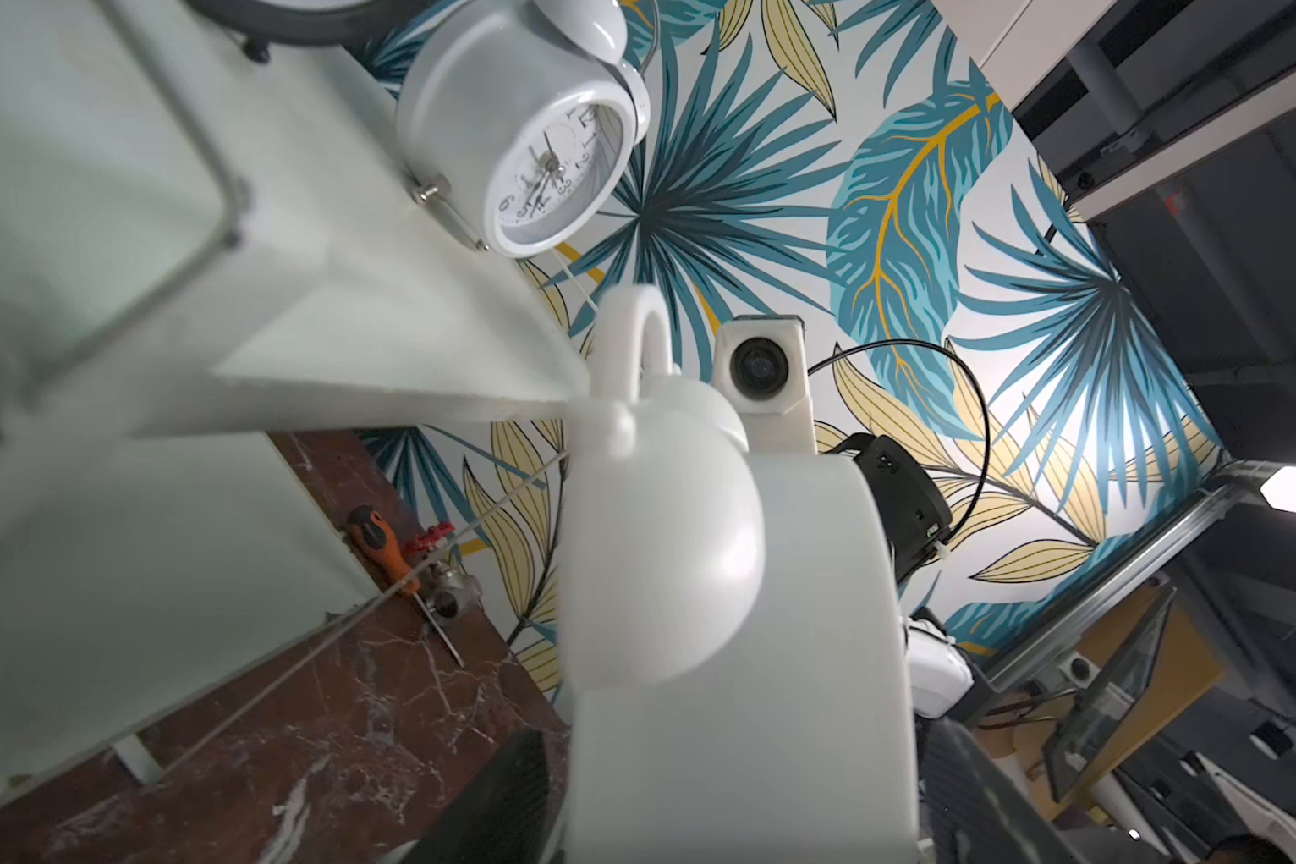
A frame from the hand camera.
the white clock located at (523, 108) distance from viewpoint: 196 millimeters.
width across the white clock located at (523, 108): 93 millimeters.
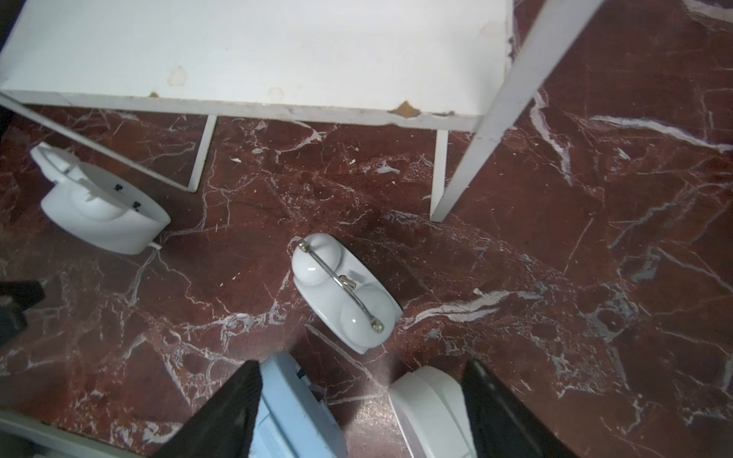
the glossy white twin-bell clock located at (342, 291) distance from viewpoint: 174 millimeters.
width across the glossy white twin-bell clock located at (342, 291): 44 millimeters.
